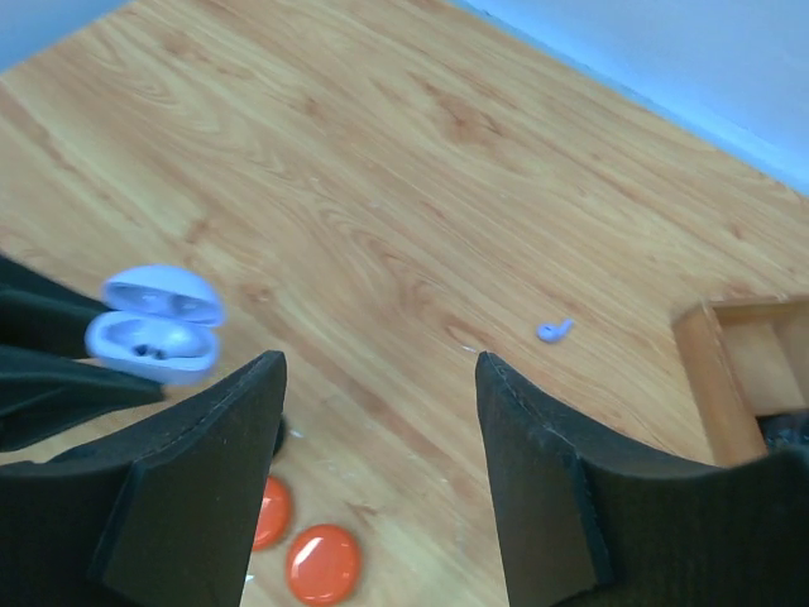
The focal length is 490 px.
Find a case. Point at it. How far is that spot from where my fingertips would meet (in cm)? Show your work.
Where the fingertips would meet: pixel (379, 365), depth ≈ 14.9 cm
Case: pixel (158, 338), depth ≈ 19.8 cm
Ahead = object depth − fingertip depth = 19.8 − 14.9 = 4.9 cm
Right of the fingertips ≈ -9.2 cm
Down from the fingertips ≈ -0.4 cm
Straight-line distance = √(ahead² + right² + down²) = √(4.9² + (-9.2)² + (-0.4)²) = 10.4 cm
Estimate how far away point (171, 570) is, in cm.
7.7
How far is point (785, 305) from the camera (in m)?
0.384
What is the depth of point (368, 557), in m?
0.336
